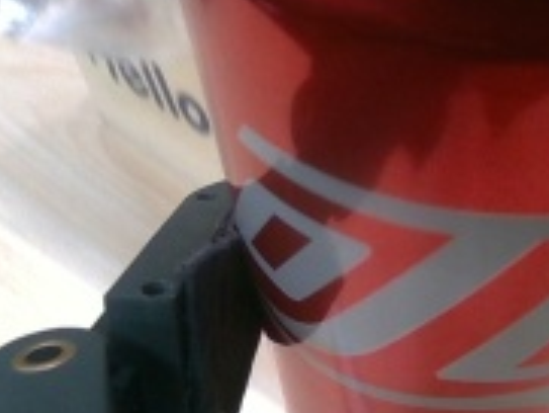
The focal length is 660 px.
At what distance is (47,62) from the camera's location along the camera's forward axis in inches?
13.03

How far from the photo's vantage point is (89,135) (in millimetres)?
292

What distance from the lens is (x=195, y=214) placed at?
9.0 cm

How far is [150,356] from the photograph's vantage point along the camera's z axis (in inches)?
2.86

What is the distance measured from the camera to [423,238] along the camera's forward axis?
0.197 feet

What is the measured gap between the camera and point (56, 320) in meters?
0.231

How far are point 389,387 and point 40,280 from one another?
7.45 inches

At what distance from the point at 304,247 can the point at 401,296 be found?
1.1 centimetres

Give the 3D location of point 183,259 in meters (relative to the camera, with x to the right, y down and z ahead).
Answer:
(-0.010, 0.006, 0.078)

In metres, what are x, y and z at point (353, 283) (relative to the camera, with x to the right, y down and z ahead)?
(0.008, 0.008, 0.068)

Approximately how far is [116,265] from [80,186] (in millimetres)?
45

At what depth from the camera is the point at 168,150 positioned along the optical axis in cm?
25.8

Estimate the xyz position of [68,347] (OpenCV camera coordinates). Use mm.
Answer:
(-20, 14, 69)

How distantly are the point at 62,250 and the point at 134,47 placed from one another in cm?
9.9

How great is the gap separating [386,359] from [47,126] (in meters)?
0.255

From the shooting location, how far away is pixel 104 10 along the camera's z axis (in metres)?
0.187

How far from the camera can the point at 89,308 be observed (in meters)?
0.233
